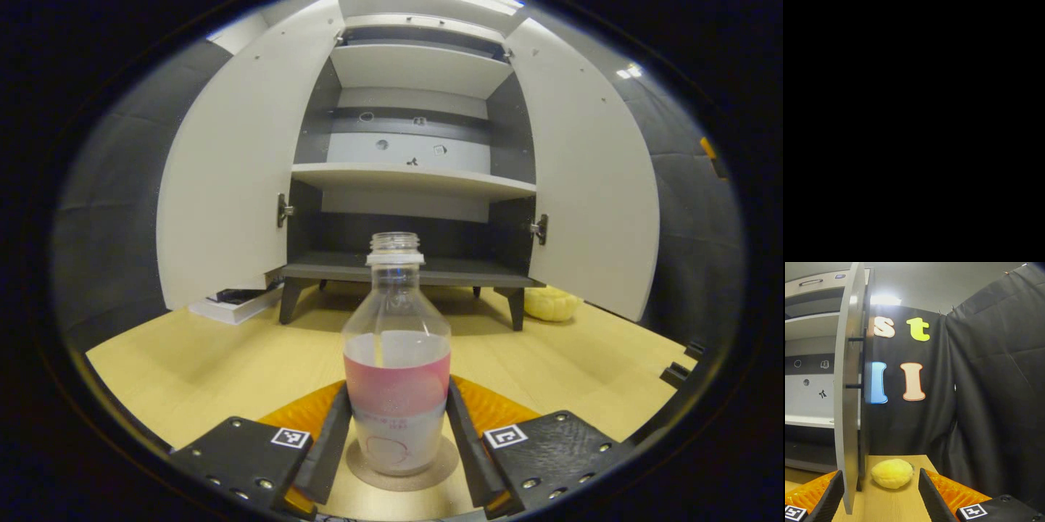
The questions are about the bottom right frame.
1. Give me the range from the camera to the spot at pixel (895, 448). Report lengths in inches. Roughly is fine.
40 inches
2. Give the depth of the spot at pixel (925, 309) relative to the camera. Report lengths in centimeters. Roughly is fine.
132 centimeters
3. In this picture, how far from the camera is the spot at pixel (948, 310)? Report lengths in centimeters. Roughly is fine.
148 centimeters
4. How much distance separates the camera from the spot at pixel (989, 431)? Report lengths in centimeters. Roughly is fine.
80 centimeters
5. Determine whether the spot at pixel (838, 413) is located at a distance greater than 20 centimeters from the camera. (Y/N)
Y
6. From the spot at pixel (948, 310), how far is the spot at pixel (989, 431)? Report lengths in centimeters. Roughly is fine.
141 centimeters
